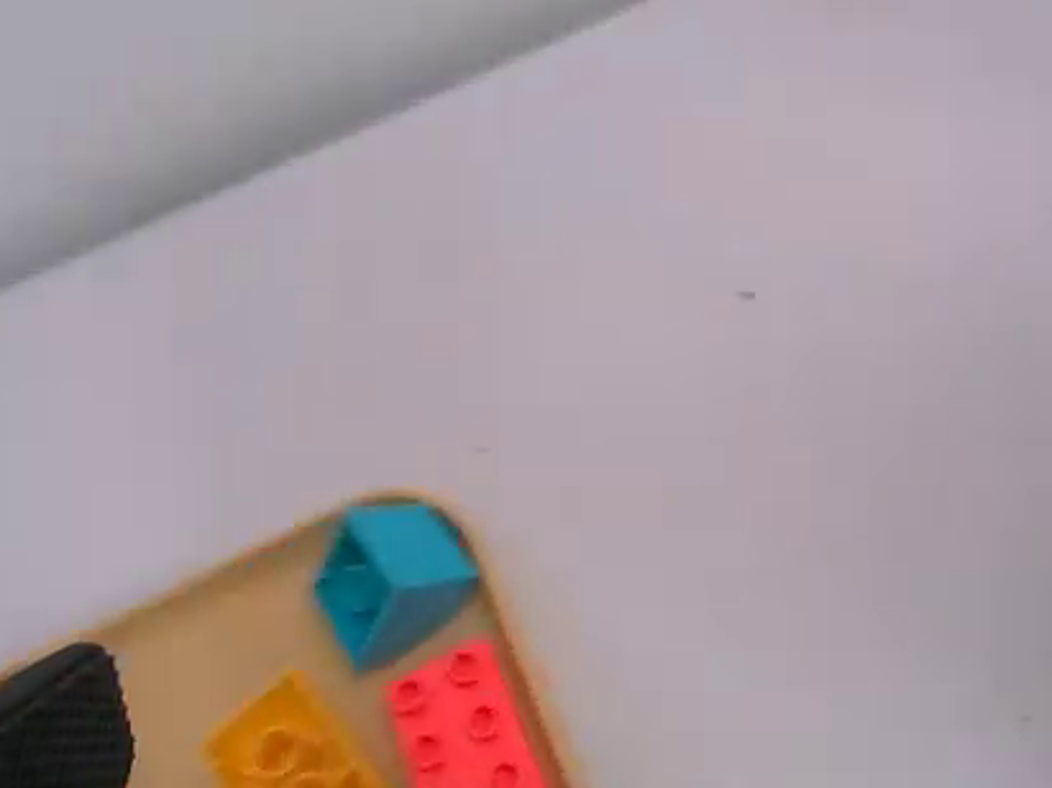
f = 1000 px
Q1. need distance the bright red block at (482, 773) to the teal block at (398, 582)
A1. 5cm

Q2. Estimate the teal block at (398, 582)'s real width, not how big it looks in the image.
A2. Around 4cm, I'd say.

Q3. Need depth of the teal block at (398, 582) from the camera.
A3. About 27cm.

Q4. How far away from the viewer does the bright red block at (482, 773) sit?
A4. It's 25cm away.

